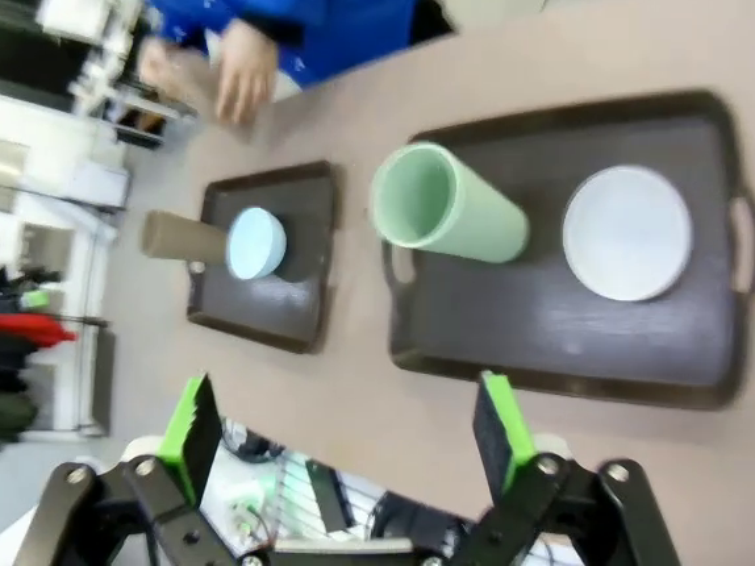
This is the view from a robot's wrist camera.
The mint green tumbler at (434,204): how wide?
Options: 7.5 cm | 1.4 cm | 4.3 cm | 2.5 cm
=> 7.5 cm
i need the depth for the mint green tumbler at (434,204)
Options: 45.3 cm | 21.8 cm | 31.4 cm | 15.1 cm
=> 45.3 cm
